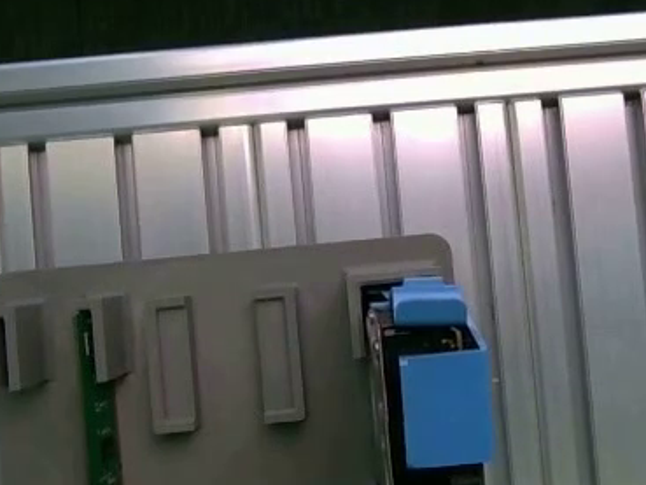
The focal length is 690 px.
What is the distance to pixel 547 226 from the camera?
0.313 meters

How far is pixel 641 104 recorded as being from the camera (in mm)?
313

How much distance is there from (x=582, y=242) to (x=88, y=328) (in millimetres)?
219

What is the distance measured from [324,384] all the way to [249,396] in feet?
0.110

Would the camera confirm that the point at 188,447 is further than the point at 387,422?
Yes

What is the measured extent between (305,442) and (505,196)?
0.143 metres

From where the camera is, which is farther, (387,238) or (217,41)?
(217,41)

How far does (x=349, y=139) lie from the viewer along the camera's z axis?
0.320 meters

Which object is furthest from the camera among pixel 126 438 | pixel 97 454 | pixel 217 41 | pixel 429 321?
pixel 217 41

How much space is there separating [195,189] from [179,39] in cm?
88.7

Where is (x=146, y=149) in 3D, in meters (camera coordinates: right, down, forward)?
(-0.080, -0.042, 0.325)

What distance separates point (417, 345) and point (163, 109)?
0.678 ft

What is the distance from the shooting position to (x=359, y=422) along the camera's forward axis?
30.7 centimetres

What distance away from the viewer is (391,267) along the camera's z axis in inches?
12.04

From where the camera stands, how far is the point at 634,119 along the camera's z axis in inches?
12.38

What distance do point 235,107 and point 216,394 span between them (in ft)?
0.425

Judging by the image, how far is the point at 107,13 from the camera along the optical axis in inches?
45.15

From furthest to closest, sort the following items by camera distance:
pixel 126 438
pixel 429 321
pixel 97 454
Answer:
pixel 126 438 → pixel 97 454 → pixel 429 321

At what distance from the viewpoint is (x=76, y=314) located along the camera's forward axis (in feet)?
0.955

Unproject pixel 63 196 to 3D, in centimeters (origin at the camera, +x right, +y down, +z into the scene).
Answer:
(-11.7, -2.1, 32.6)

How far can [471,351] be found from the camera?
15.9 centimetres

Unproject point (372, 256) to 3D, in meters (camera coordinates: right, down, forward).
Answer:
(0.022, 0.006, 0.311)

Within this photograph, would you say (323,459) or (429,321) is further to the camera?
(323,459)
